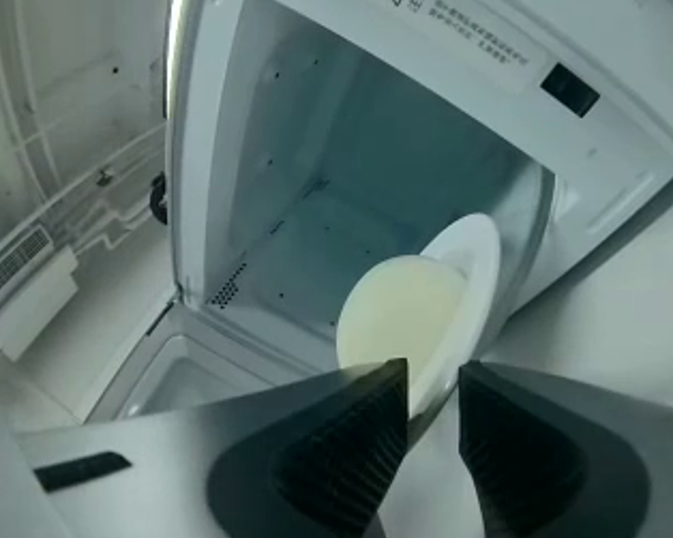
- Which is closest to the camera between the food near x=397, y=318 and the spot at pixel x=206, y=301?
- The food near x=397, y=318.
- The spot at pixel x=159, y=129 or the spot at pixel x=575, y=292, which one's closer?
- The spot at pixel x=575, y=292.
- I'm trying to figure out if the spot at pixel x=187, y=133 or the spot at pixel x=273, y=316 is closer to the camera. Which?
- The spot at pixel x=187, y=133.
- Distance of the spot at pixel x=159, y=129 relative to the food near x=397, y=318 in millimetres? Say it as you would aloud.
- Three thousand eight hundred fifty-two millimetres.
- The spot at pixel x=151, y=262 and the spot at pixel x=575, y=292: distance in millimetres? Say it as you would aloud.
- Three thousand six hundred nineteen millimetres.
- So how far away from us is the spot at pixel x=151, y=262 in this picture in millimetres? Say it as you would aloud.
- Three thousand one hundred ninety millimetres.
